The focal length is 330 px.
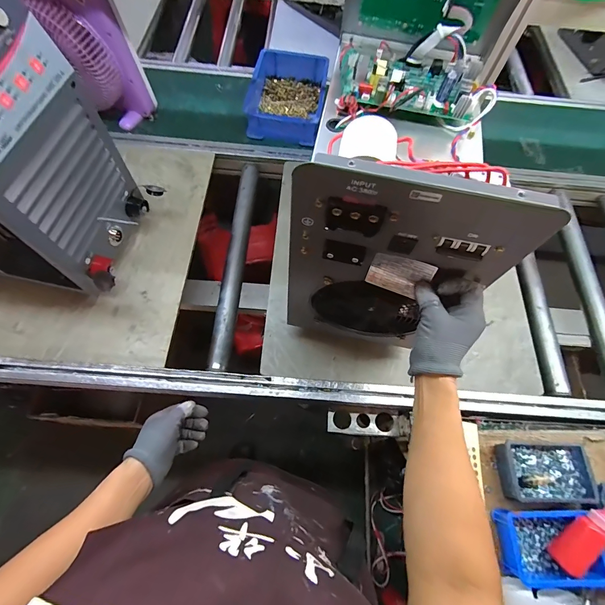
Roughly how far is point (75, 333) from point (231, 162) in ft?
1.960

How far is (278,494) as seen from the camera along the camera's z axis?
1.421 feet

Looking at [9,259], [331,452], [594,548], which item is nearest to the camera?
[594,548]

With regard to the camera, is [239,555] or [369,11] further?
[369,11]

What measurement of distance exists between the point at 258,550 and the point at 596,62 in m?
1.711

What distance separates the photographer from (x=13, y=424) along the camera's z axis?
130.6 centimetres

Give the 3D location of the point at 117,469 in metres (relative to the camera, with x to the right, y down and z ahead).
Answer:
(-0.234, 0.212, 0.420)

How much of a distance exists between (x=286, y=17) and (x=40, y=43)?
1.123 m

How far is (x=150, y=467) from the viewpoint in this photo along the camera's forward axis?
43.7 cm

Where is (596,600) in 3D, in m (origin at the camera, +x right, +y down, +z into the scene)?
(0.477, 0.485, 0.538)

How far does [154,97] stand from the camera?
3.080 ft

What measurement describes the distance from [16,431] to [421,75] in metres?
1.782

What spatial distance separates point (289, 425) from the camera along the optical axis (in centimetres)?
135.2

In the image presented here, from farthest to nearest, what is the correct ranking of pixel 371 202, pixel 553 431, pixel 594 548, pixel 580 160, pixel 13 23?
pixel 580 160
pixel 553 431
pixel 594 548
pixel 13 23
pixel 371 202

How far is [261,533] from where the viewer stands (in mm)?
263

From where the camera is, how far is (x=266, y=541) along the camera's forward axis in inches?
9.88

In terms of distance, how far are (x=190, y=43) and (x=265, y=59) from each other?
1.284 feet

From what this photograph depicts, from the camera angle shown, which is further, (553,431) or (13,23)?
(553,431)

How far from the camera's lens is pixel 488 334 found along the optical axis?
78.8 cm

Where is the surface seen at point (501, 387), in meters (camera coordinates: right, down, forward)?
(0.418, 0.178, 0.695)

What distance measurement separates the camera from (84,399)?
3.383 feet

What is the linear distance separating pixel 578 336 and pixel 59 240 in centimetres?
130.1

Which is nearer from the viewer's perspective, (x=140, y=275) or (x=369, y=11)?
(x=369, y=11)
